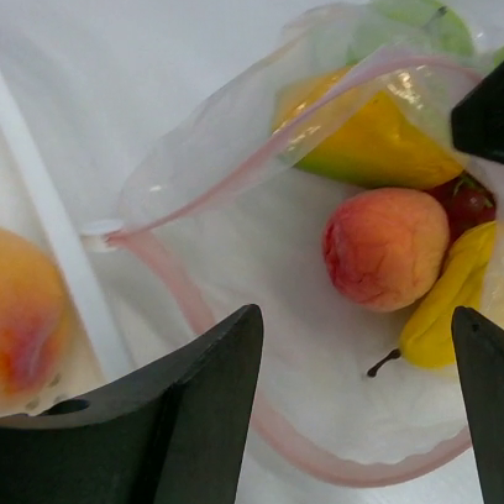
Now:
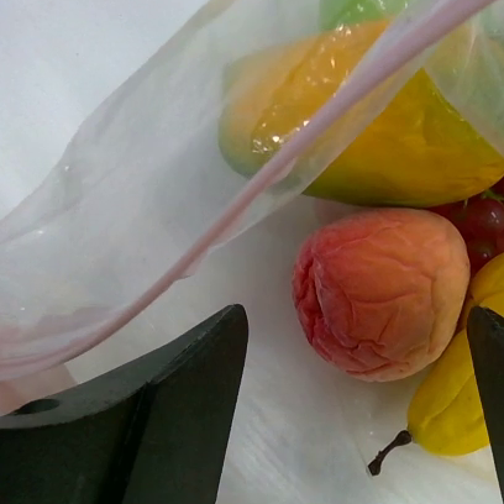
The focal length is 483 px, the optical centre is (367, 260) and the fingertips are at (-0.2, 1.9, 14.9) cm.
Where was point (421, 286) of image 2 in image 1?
[404, 235]
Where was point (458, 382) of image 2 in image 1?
[435, 313]
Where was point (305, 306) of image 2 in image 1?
[330, 259]
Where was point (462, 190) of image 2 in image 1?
[432, 177]
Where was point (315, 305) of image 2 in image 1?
[335, 256]
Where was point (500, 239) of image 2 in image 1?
[479, 218]
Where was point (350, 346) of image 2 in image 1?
[357, 280]
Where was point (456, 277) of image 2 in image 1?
[431, 232]
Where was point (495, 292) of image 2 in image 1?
[462, 249]
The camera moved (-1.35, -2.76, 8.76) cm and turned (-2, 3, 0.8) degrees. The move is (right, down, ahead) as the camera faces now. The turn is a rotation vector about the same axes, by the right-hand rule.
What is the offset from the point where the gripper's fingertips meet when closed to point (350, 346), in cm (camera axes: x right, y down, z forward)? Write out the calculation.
In image 1: (357, 280)
Lens distortion: small
Without the rotation = (357, 280) rotated by (2, -3, -0.8) degrees = (332, 263)
Parallax in y = 263 - 346 = -83 px
Pixels from centre = 263 - 260 = 3 px
Depth = (focal length × move down - pixels from centre × move ahead) / parallax = (483 × (-2.76) - 3 × 8.76) / (-83) = (-1333.08 - 26.28) / (-83) = -1359.36 / (-83) = 16.4 cm
Right of the camera = (x - centre x) × depth / focal length = (350 - 367) × 16.4 / 483 = -0.6 cm
Down from the camera = (y - centre y) × depth / focal length = (346 - 260) × 16.4 / 483 = 2.9 cm
From the fingertips = (right, down, depth) - fingertips = (-0.6, 2.9, 16.4) - (-0.2, 1.9, 14.9) = (-0.4, 1.0, 1.5) cm
Between the fingers? maybe
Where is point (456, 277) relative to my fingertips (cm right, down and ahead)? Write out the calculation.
In image 1: (431, 232)
Lens distortion: small
Without the rotation = (431, 232) rotated by (2, -3, -0.8) degrees = (405, 215)
Parallax in y = 215 - 277 = -62 px
Pixels from centre = 215 - 260 = -45 px
Depth = (focal length × move down - pixels from centre × move ahead) / parallax = (483 × (-2.76) - (-45) × 8.76) / (-62) = (-1333.08 - (-394.2)) / (-62) = -938.88 / (-62) = 15.1 cm
Right of the camera = (x - centre x) × depth / focal length = (456 - 367) × 15.1 / 483 = 2.8 cm
Down from the camera = (y - centre y) × depth / focal length = (277 - 260) × 15.1 / 483 = 0.5 cm
From the fingertips = (right, down, depth) - fingertips = (2.8, 0.5, 15.1) - (-0.2, 1.9, 14.9) = (3.0, -1.4, 0.2) cm
Between the fingers? maybe
